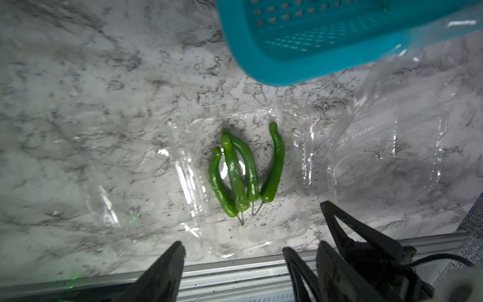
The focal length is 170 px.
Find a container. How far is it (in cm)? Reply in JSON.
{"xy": [280, 221], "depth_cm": 28.9}
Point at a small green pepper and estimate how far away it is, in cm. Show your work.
Pixel: (220, 191)
Endpoints: (213, 157), (229, 216)
Span in the image = √((229 - 213)² + (216 - 157)²) = 61 px
Actual span ≈ 8.2 cm
Distance = focal length × actual span / span in the image = 170 × 8.2 / 61 = 22.9 cm
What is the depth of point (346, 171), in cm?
27.8
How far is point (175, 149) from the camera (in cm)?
20.4
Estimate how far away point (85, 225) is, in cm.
21.3
